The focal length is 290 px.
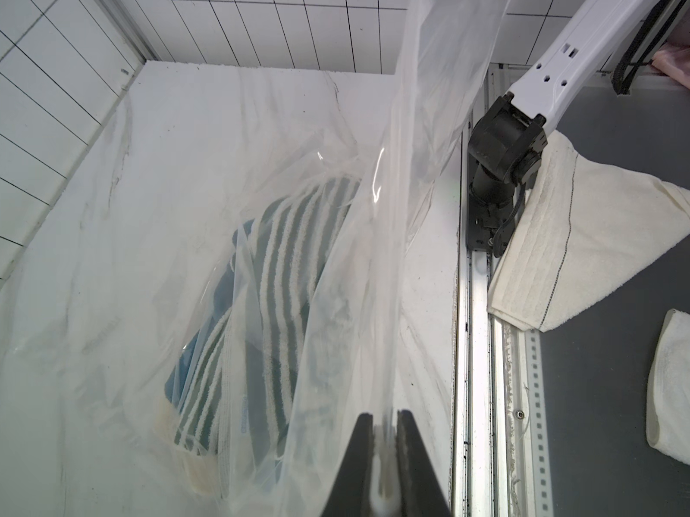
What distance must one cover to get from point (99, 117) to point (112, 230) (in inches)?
10.72

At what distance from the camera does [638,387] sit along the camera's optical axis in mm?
322

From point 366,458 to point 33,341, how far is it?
58.5 cm

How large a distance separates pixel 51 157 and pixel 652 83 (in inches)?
43.19

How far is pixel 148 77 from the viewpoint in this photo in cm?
65.0

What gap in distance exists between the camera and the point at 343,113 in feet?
1.791

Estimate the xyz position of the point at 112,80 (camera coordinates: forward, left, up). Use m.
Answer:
(0.648, 0.470, 0.341)

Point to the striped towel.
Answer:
(285, 269)

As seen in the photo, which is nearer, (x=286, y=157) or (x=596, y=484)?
(x=596, y=484)

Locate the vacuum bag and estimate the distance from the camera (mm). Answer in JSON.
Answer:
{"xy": [133, 232], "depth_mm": 504}

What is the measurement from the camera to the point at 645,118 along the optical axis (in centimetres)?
45.9

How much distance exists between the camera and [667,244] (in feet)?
1.223

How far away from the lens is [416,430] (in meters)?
0.078

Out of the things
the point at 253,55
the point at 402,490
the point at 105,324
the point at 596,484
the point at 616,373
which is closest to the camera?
the point at 402,490

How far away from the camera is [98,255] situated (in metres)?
0.496

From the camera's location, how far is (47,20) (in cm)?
54.6

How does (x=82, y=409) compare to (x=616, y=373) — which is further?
(x=82, y=409)

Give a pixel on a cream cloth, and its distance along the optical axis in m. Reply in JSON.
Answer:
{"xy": [595, 232], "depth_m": 0.394}

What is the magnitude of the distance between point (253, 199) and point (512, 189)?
0.410m

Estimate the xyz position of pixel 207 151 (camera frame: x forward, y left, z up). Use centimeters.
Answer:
(55.3, 24.3, 18.2)
